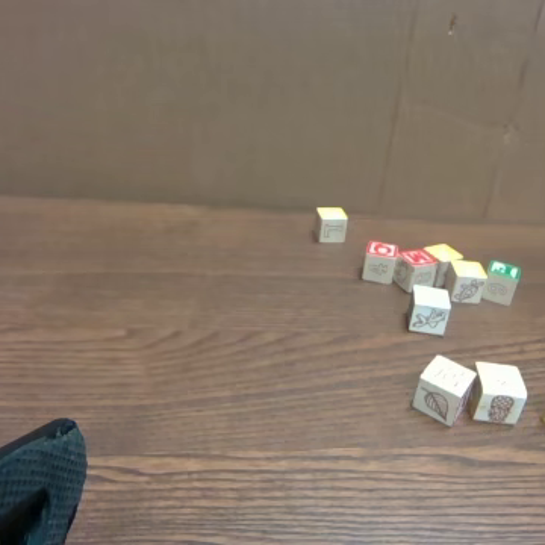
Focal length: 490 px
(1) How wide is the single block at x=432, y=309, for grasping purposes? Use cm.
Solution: About 3.2cm.
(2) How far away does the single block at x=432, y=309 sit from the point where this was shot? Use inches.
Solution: About 16.1in.
